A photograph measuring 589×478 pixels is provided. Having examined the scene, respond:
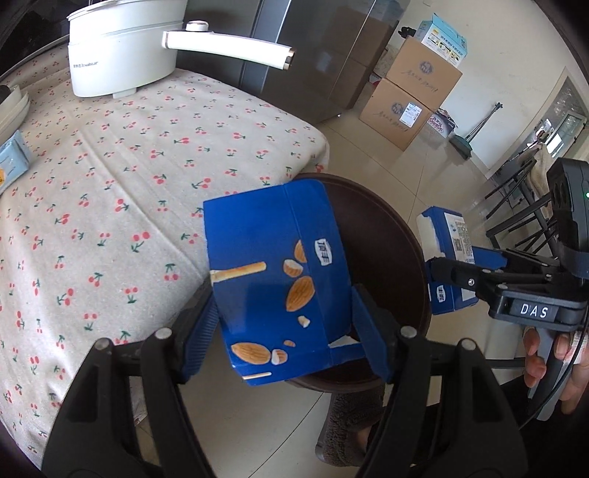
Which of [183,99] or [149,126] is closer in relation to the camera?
[149,126]

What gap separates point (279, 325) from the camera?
10.0 centimetres

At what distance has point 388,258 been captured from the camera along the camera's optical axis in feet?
1.046

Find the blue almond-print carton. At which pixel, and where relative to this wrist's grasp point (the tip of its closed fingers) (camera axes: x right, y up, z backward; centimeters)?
(276, 279), offset (-0.4, 1.2, 2.7)

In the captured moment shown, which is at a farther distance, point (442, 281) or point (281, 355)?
point (442, 281)

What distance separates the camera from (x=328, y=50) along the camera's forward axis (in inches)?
18.63

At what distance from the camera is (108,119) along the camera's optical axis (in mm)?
210

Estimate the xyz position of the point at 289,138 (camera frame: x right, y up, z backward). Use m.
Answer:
(0.006, 0.116, -0.268)

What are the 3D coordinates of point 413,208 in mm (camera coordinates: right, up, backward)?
(530, 93, -824)

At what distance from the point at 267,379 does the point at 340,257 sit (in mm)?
74

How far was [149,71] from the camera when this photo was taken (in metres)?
0.248

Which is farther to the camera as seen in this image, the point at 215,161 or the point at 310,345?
the point at 215,161

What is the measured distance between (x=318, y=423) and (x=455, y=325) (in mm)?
590

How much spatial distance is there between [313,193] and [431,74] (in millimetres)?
1214

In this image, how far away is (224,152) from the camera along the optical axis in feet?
0.733

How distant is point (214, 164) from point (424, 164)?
1.326 meters

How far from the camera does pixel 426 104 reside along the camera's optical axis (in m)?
0.859

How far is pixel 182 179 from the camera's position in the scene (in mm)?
188
